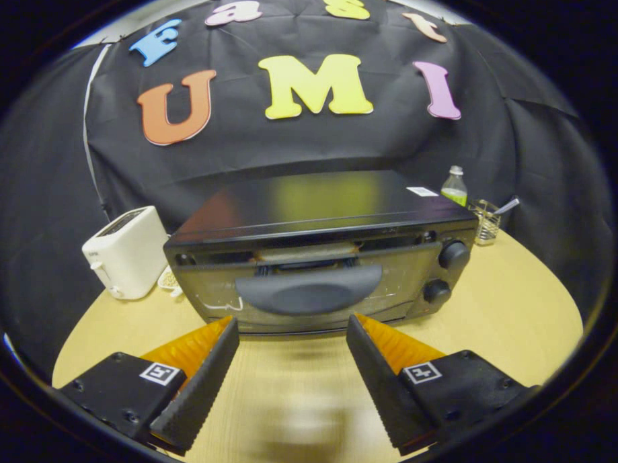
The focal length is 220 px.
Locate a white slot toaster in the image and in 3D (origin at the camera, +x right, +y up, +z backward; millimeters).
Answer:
(128, 251), at (-349, -43, -308)

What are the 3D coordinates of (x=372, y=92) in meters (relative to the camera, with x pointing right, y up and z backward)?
(0.217, 0.523, -0.541)

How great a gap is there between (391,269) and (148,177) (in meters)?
0.767

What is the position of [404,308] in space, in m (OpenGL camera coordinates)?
(0.122, -0.109, -0.237)

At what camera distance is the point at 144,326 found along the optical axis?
25.7cm

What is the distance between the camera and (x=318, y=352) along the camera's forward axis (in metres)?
0.240

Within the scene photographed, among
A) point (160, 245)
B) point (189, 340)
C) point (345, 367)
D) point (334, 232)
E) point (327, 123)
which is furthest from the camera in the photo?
point (327, 123)

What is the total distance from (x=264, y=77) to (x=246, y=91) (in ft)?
0.264

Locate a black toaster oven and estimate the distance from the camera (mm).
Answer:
[322, 213], 201 mm

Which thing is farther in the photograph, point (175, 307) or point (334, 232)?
point (175, 307)

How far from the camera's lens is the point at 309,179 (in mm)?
348

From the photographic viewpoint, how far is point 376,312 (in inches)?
9.31

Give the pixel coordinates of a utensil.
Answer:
[485,220]

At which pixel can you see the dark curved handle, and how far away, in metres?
(308,289), 0.185 metres

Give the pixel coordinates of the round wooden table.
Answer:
(518, 306)

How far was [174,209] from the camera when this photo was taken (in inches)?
24.58

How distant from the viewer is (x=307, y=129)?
59.3cm

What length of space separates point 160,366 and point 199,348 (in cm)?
3.4

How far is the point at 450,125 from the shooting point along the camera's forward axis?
0.568 m

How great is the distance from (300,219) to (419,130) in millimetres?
676

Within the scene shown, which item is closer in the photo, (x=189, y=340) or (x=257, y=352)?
(x=189, y=340)

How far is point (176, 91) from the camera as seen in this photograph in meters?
0.471
